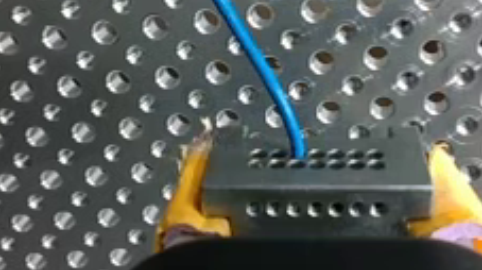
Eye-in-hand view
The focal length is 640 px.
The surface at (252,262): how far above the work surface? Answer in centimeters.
15.2 cm
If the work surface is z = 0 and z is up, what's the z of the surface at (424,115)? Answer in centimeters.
0.0 cm
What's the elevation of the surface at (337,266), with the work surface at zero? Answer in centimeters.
15.1 cm
